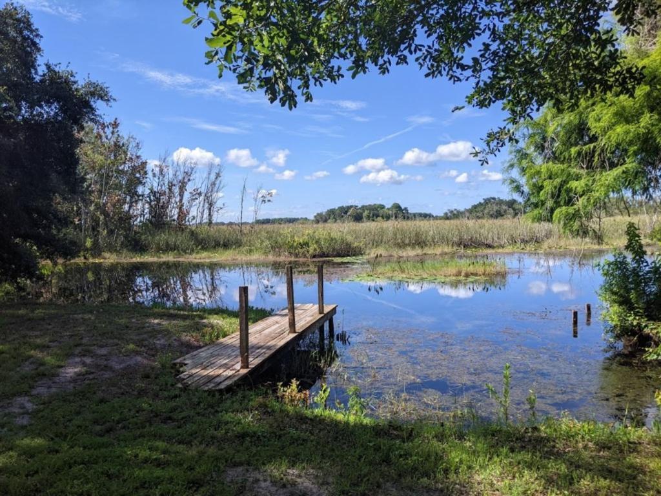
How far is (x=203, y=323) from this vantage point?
821 cm

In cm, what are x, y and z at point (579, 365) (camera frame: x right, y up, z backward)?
(379, -179, -661)

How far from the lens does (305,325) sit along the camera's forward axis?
762 centimetres

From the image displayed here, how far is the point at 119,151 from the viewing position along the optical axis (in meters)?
23.6

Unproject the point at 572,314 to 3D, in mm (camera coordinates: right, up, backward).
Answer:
(5090, -1389, -9125)

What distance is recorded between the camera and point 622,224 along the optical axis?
2688cm

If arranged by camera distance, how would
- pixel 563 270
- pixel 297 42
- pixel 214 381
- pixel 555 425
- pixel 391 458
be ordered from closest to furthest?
pixel 297 42, pixel 391 458, pixel 555 425, pixel 214 381, pixel 563 270

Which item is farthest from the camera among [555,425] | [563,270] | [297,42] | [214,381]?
[563,270]

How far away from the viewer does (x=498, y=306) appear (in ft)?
36.4

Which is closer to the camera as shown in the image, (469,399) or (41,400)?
(41,400)

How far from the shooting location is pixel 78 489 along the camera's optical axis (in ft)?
9.16

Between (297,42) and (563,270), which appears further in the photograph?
(563,270)

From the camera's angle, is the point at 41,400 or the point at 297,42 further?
the point at 41,400

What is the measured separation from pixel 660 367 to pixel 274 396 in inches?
223

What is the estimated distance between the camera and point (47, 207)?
33.1ft

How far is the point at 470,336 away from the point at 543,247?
20480 millimetres

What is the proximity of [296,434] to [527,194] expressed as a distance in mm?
16322

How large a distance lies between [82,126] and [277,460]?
9780mm

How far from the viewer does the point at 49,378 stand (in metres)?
5.00

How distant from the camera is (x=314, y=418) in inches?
167

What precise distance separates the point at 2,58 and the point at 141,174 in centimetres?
1694

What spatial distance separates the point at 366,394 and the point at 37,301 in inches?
344

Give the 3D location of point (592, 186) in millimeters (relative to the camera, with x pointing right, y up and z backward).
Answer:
(6454, 1500, -10688)
